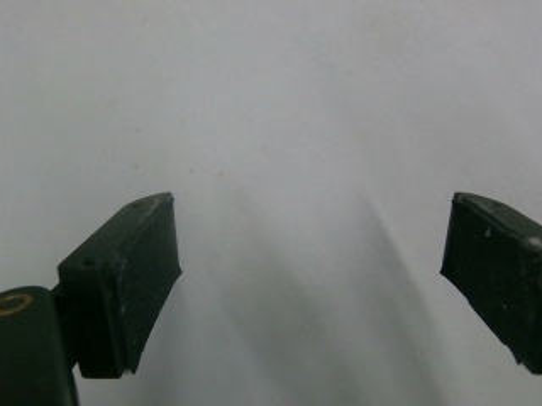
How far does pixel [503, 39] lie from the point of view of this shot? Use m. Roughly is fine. 0.15 m
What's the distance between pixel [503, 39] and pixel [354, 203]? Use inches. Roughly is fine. 4 in
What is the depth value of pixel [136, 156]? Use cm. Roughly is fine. 13 cm
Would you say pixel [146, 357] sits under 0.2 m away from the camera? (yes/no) yes
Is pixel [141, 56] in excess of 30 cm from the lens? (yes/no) no
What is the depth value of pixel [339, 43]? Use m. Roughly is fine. 0.15 m
